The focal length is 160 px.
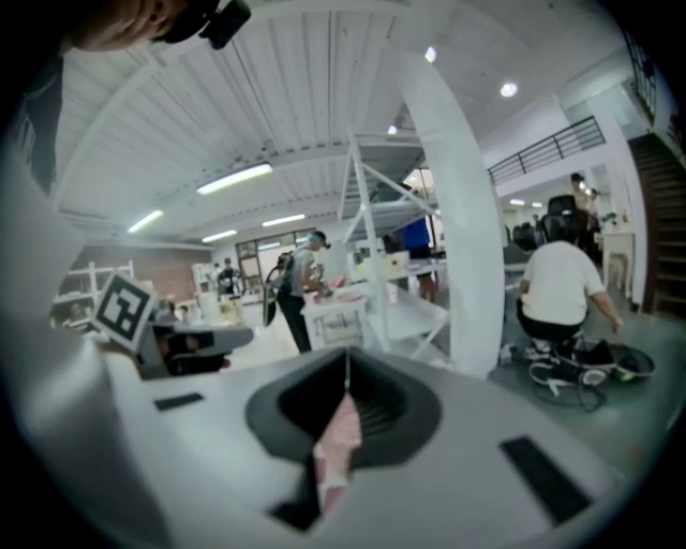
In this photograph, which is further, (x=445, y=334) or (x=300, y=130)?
(x=300, y=130)

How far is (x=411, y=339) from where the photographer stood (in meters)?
1.580

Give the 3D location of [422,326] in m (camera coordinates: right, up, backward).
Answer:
(0.516, -0.396, -1.012)

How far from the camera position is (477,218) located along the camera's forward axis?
0.659 metres

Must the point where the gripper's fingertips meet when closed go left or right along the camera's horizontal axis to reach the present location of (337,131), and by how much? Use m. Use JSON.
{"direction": "left", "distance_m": 0.138}

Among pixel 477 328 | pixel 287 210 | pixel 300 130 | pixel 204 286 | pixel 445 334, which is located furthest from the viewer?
pixel 204 286

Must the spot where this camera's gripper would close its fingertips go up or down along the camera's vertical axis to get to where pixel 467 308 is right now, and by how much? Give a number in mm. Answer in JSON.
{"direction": "down", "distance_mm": 157}

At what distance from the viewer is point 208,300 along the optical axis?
427.5 cm

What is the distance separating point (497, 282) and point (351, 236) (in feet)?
5.017

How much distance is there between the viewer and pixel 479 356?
0.711 meters

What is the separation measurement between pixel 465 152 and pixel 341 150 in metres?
1.949

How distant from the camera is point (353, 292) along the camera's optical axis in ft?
5.610

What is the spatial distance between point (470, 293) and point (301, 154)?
8.441 ft

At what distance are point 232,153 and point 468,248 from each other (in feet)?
9.285

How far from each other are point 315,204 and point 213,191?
7.618ft

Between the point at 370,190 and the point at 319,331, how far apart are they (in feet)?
7.168

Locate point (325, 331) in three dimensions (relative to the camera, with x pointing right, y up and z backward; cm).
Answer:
(-32.1, -89.6, -218.7)

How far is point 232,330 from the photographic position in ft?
0.526

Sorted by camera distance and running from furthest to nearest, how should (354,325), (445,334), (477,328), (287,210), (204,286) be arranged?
(204,286), (287,210), (354,325), (445,334), (477,328)

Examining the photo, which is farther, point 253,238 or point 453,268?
point 253,238

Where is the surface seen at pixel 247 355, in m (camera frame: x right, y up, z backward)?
(-1.518, -1.303, -2.018)

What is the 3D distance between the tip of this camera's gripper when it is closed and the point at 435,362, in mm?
713

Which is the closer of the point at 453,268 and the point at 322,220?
the point at 453,268

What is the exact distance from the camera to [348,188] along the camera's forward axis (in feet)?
4.820

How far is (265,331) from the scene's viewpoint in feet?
9.317

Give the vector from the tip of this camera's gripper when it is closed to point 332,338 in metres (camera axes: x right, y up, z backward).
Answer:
(-0.217, -0.981, -2.171)

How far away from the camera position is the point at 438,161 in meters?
0.724
